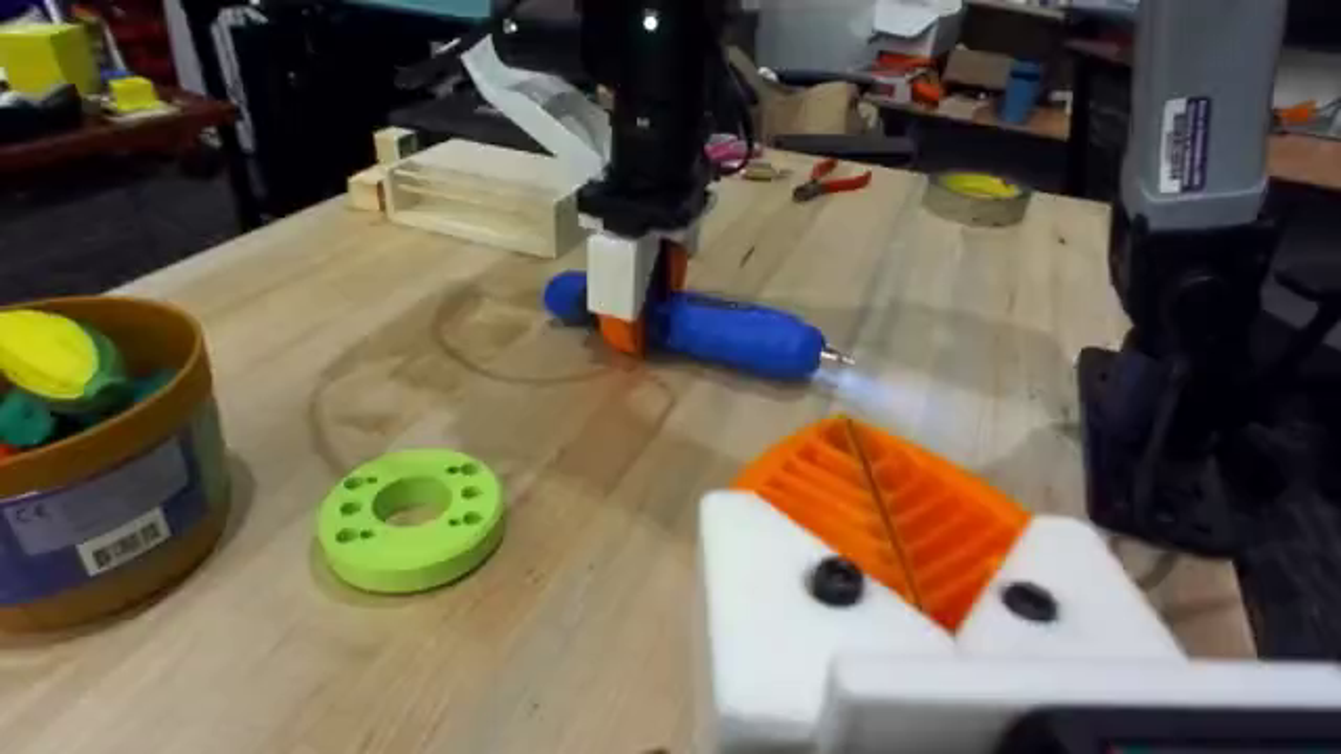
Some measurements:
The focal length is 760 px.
Query: How wide is the green disc where the fingers would close on it?
Result: 3.4 inches
Query: Find the depth of the bucket.
Result: 11.9 inches
